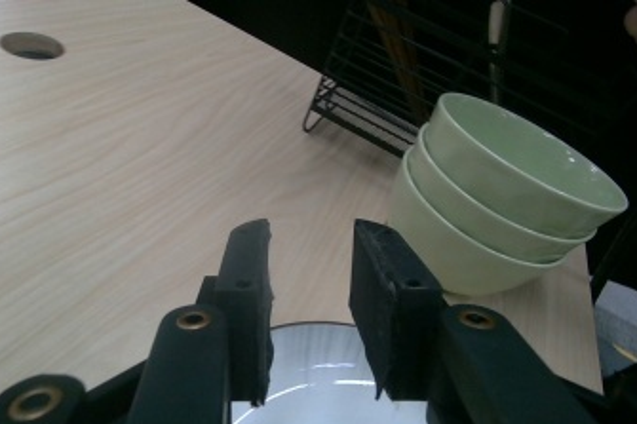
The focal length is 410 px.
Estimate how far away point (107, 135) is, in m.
0.303
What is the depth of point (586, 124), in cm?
30.0
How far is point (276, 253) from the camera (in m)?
0.272
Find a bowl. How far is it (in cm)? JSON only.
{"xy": [563, 194], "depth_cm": 20.7}
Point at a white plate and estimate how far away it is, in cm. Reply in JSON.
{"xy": [324, 417], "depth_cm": 18.7}
